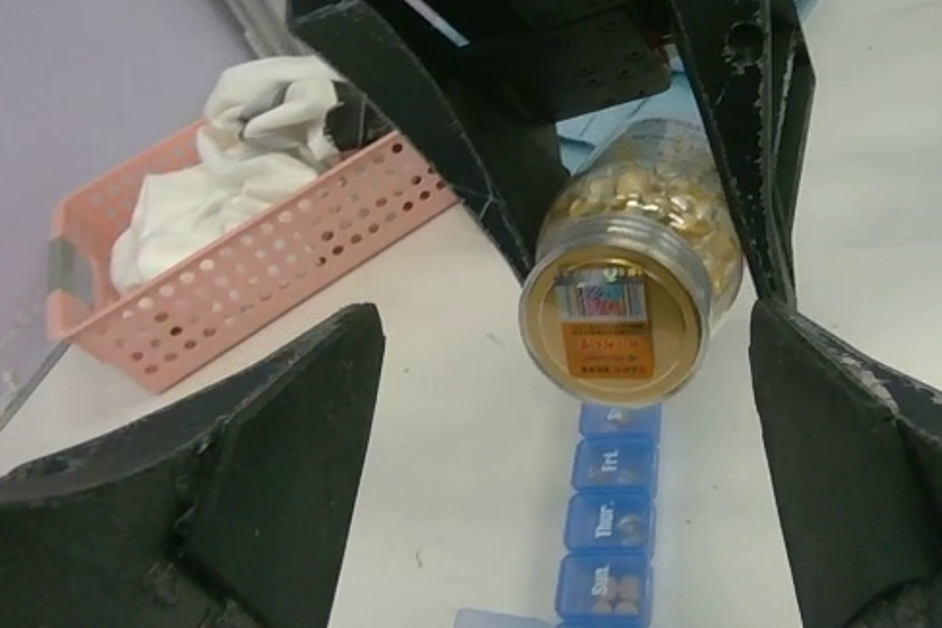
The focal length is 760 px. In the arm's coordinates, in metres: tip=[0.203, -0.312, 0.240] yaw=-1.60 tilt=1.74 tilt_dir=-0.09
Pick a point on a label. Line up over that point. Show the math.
Label: pixel (604, 312)
Where the gripper would land: (577, 343)
Gap right in the picture ~ 0.006 m
Gap up in the picture ~ 0.004 m
Picture right, in the arm's axes = (cos(yaw), sin(yaw)) = (cos(-1.60), sin(-1.60)) = (-0.029, -1.000)
Picture up, in the arm's axes = (-sin(yaw), cos(yaw)) = (1.000, -0.029)
Move = gap right * picture right + gap up * picture up = 0.006 * (-0.029, -1.000) + 0.004 * (1.000, -0.029) = (0.004, -0.006) m
Goal = tip + move = (0.203, -0.312) + (0.004, -0.006) = (0.207, -0.318) m
Distance to move = sqrt(0.004**2 + (-0.006)**2) = 0.007 m
Already lined up (within 0.02 m)? 0.007 < 0.02, so yes
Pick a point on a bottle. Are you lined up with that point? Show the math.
Bottle: pixel (633, 279)
Where the gripper would land: (577, 343)
Gap right in the picture ~ 0.015 m
Gap up in the picture ~ 0.005 m
Picture right, in the arm's axes = (cos(yaw), sin(yaw)) = (cos(-1.60), sin(-1.60)) = (-0.029, -1.000)
Picture up, in the arm's axes = (-sin(yaw), cos(yaw)) = (1.000, -0.029)
Move = gap right * picture right + gap up * picture up = 0.015 * (-0.029, -1.000) + 0.005 * (1.000, -0.029) = (0.005, -0.015) m
Goal = tip + move = (0.203, -0.312) + (0.005, -0.015) = (0.208, -0.327) m
Distance to move = sqrt(0.005**2 + (-0.015)**2) = 0.016 m
Lined up (within 0.02 m)? 0.016 < 0.02, so yes
